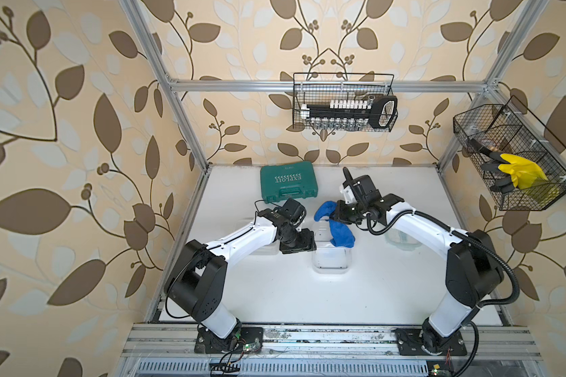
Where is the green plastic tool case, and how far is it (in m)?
(292, 180), 1.102 m
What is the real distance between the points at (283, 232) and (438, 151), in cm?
93.5
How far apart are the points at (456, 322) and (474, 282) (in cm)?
16.9
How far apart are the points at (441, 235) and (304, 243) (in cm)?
39.2
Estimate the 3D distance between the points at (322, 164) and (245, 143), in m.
0.389
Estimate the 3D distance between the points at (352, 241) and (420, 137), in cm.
60.4
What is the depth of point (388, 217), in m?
0.618
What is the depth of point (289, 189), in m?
1.093
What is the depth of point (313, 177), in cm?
112.5
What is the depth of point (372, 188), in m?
0.706
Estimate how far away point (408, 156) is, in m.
1.221
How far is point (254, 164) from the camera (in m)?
1.255
